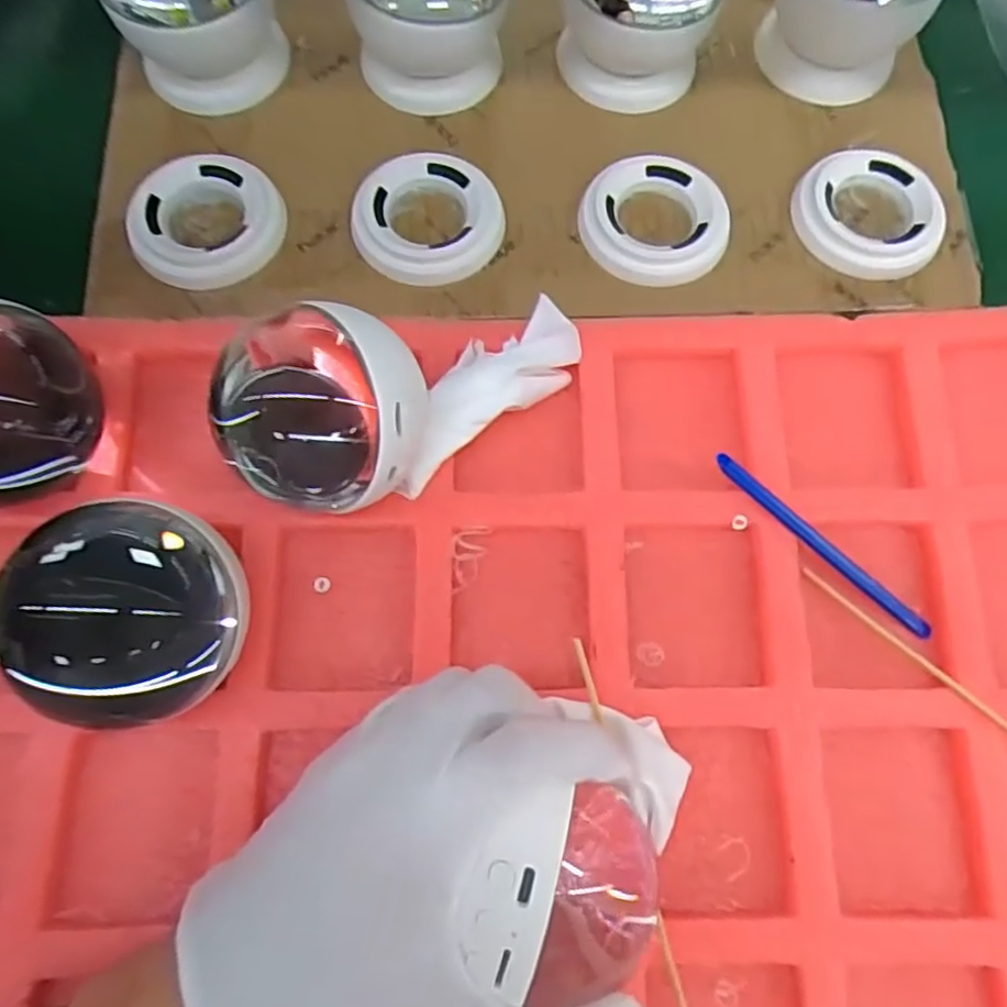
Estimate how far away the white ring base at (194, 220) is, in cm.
34.3
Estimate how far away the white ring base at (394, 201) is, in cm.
34.7
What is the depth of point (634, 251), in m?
0.34
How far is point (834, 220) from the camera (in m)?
0.35
